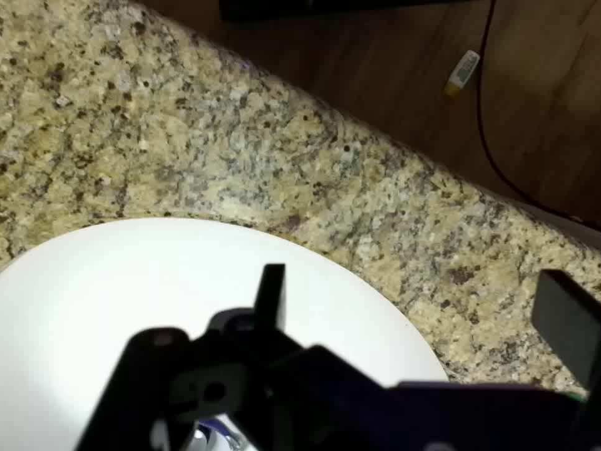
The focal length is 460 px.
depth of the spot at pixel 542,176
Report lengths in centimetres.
116.6
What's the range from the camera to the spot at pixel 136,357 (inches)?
4.0
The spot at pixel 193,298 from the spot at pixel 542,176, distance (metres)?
1.089
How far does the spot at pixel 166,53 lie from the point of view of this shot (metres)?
0.309
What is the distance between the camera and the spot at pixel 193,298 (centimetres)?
36.9
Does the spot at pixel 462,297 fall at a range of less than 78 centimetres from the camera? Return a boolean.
True
